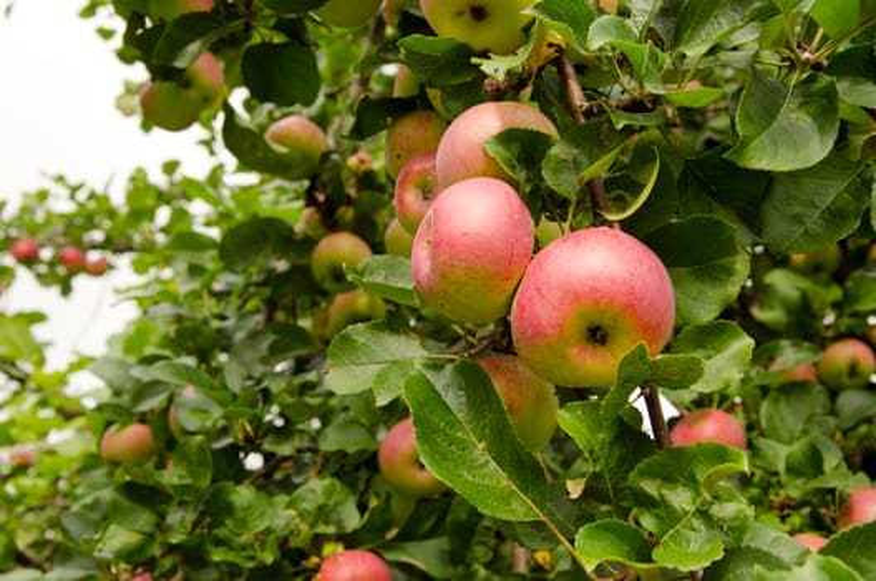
camera-to-surface at (452, 22) distance (inches) = 26.0
camera range to the ripe apple seen at (591, 306) (inches) = 22.1
depth of the green leaf seen at (475, 444) (inches) = 22.7
the surface at (765, 4) depth from viewpoint (inches) = 23.7
measured depth of the surface at (513, 372) (inches) = 25.5
the surface at (700, 269) depth value (inches) = 24.4
the ripe apple seen at (591, 306) ↔ the green leaf seen at (475, 444) distance (inches) = 3.0
the surface at (765, 4) / the surface at (452, 22) distance (inches) = 5.9
